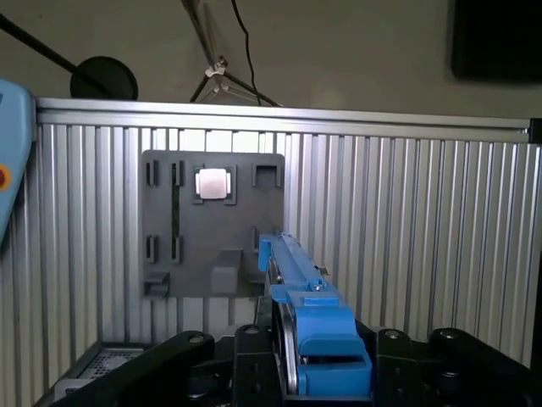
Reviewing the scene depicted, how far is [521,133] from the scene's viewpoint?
0.523 m

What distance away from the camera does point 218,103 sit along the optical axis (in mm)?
1290

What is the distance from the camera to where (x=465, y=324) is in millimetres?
533

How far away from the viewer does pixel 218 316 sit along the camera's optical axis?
51.2 cm

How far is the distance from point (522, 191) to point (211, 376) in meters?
0.602

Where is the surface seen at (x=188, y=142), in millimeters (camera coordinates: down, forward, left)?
(-97, 496, 122)

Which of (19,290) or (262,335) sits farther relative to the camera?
(19,290)

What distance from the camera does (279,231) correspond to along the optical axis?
1.643ft

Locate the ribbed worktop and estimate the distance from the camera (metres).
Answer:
(406,213), 0.520 metres

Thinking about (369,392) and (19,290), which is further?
(19,290)

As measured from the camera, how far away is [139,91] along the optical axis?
4.282 ft

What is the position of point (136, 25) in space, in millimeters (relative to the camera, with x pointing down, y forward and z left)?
(-712, 1297, 523)

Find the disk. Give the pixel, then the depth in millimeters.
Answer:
(315, 340), 110 millimeters

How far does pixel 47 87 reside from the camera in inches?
50.42

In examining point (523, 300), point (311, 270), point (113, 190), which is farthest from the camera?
point (523, 300)

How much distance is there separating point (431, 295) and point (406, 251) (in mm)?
84

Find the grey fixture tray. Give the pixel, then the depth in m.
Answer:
[212,246], 0.497 m

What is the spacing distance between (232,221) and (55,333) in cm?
31.4

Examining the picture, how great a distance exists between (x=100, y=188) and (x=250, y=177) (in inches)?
8.66

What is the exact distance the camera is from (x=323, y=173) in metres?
0.511
